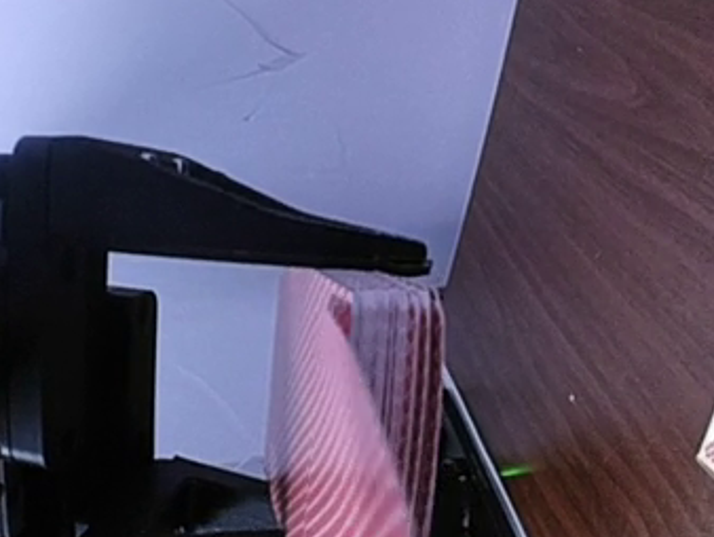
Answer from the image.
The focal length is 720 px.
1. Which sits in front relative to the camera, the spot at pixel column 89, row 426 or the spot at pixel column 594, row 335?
The nearer one is the spot at pixel column 89, row 426.
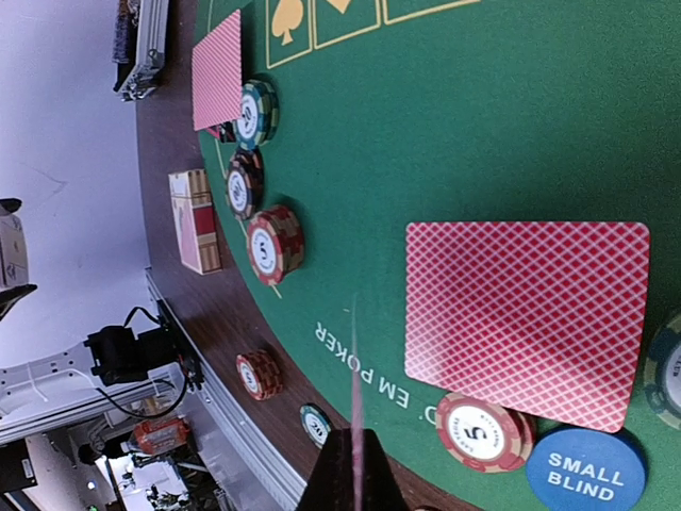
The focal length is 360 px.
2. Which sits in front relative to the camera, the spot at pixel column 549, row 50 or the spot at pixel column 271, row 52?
The nearer one is the spot at pixel column 549, row 50.
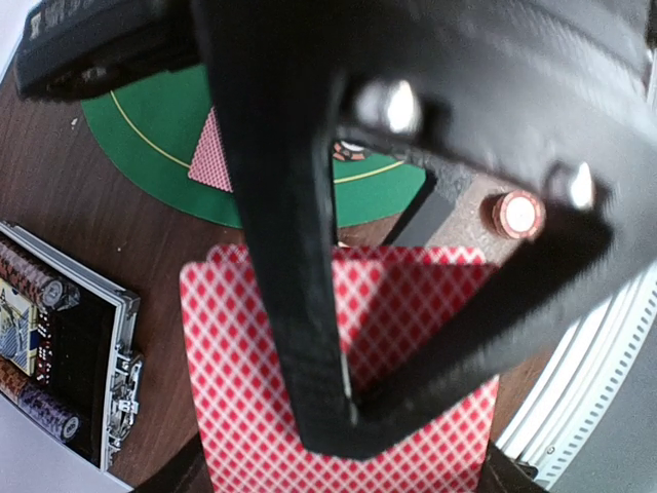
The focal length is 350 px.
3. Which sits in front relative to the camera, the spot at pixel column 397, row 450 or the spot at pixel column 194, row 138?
The nearer one is the spot at pixel column 397, row 450.
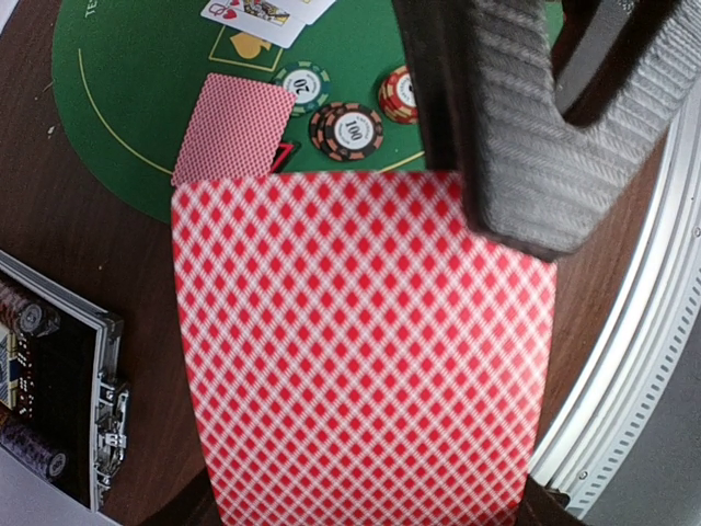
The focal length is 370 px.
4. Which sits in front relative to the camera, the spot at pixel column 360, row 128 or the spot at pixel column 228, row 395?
The nearer one is the spot at pixel column 228, row 395.
